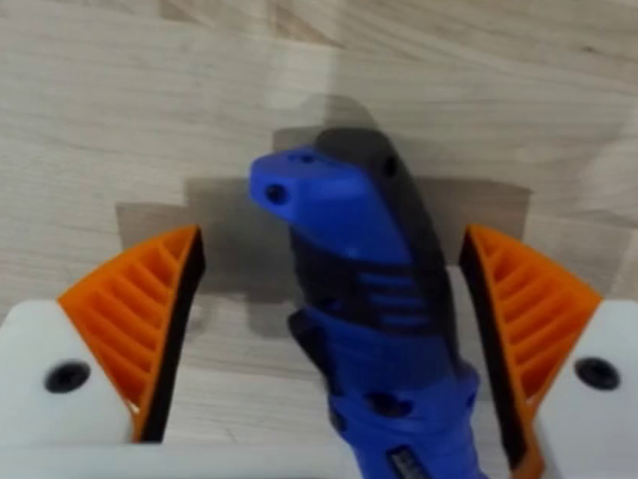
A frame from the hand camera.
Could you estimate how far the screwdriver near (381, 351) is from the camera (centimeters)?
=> approximately 18.3 centimeters
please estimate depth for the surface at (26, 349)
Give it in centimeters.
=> approximately 15.7 centimeters
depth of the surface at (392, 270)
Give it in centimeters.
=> approximately 17.6 centimeters
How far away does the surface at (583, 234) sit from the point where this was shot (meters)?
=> approximately 0.205 meters
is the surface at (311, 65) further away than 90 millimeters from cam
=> yep
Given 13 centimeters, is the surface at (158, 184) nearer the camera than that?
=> nope
